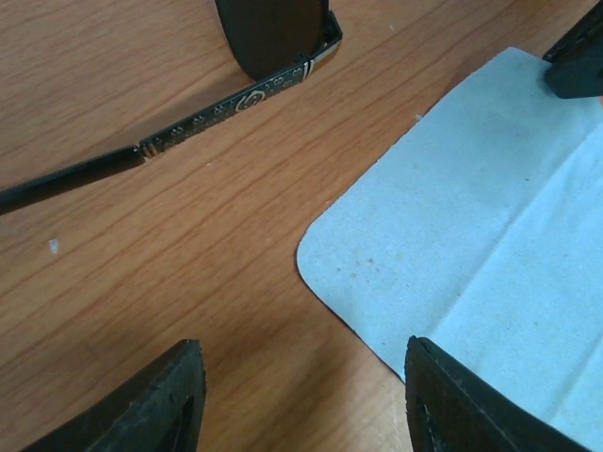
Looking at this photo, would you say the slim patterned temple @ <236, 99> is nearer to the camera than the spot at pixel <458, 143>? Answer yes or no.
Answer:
Yes.
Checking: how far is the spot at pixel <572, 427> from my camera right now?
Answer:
Approx. 121 mm.
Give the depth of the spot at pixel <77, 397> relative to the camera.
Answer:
Approx. 99 mm.
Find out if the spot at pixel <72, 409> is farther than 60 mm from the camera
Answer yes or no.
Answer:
Yes.
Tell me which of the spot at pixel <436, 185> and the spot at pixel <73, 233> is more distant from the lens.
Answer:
The spot at pixel <436, 185>.
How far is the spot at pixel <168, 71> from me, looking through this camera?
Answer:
Approx. 124 mm.
